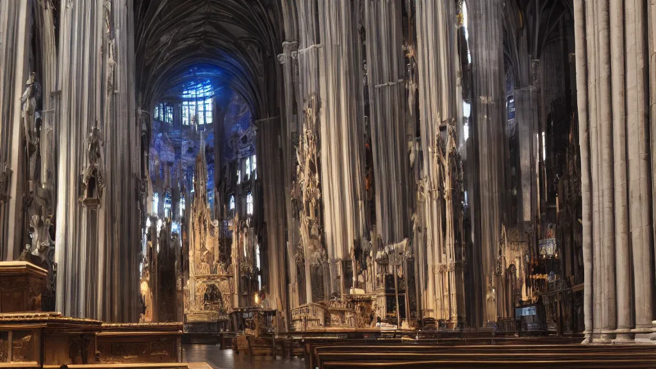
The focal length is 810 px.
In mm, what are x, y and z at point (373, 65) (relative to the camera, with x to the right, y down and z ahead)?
(1548, -4015, 27219)

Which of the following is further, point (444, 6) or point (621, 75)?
point (444, 6)

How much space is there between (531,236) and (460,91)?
18.0 feet

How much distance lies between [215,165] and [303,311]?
30.6 m

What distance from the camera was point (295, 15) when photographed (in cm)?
3547

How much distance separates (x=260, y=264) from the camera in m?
46.6

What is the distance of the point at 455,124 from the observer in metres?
21.9

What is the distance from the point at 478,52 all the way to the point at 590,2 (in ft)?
50.2

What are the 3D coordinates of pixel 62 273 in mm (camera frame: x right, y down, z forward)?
(-5974, 1996, 18125)

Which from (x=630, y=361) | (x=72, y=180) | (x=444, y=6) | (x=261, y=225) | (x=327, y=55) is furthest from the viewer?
(x=261, y=225)

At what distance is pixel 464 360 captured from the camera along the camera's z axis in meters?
5.28

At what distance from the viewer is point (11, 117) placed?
11.3m

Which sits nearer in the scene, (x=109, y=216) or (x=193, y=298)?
(x=109, y=216)

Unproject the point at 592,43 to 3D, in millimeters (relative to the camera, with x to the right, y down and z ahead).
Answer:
(3365, -1786, 10234)

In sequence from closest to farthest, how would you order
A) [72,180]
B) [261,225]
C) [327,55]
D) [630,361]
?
1. [630,361]
2. [72,180]
3. [327,55]
4. [261,225]

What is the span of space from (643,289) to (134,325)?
7.05 m

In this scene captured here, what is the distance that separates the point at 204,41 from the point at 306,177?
80.7ft

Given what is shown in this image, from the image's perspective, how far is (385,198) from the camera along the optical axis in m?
25.6

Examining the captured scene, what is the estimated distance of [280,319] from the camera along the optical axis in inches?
1390

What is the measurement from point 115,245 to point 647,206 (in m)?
15.8

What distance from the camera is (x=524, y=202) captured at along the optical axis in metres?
29.7

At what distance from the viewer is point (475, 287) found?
22.7 m
